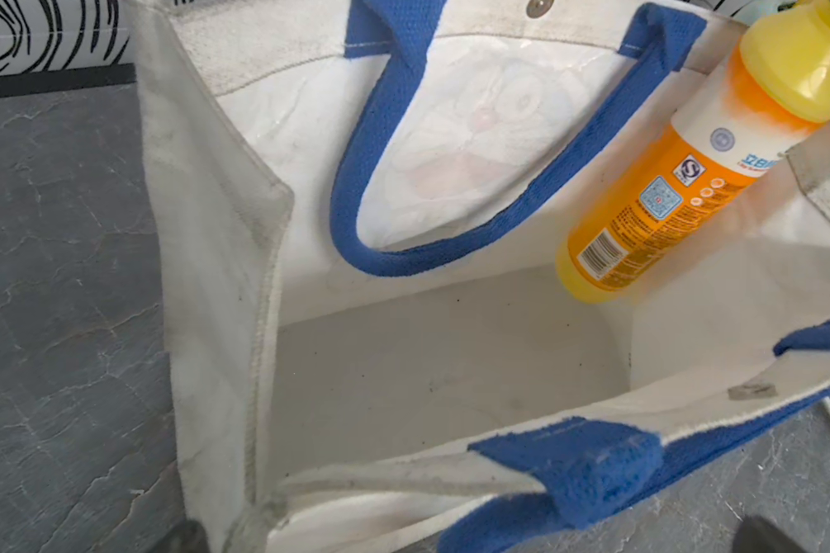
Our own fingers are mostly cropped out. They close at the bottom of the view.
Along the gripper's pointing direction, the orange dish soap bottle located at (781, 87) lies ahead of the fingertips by 17.4 cm.
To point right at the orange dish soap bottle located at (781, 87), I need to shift 13.4 cm to the right and 3.1 cm up.
